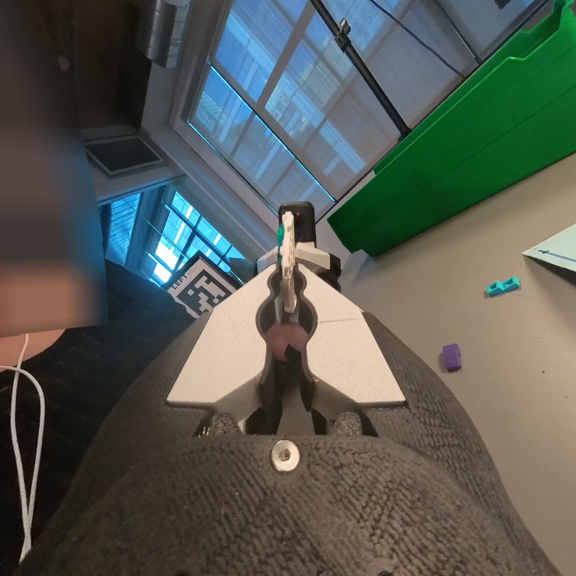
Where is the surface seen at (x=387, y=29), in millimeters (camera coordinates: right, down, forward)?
(797, -2063, 1931)

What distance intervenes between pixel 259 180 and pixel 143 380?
340.3cm

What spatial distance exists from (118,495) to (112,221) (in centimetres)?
418.9

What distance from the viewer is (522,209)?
0.21m

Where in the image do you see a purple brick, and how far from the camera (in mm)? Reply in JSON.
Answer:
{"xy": [451, 357], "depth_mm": 147}

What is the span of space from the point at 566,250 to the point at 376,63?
276.9cm

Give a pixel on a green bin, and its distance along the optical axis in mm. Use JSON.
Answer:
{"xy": [467, 162], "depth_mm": 252}

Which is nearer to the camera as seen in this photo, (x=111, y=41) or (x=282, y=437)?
(x=282, y=437)

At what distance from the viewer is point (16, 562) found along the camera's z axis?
0.11 meters

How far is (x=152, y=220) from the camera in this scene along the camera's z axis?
13.901ft

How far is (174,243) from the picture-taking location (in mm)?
4475

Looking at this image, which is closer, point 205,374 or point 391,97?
point 205,374

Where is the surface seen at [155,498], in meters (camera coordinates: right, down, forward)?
(-0.024, 0.039, 0.044)

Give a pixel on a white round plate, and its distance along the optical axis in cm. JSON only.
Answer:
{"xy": [289, 258], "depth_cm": 13.2}

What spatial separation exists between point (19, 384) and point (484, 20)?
2.94 metres

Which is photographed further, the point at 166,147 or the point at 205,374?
the point at 166,147

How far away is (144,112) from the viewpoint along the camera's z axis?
271.7 centimetres

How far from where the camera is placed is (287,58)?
2.31 meters

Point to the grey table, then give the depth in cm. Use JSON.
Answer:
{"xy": [507, 408], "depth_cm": 11.1}

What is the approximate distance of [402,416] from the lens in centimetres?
6.1

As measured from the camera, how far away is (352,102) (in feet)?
7.50
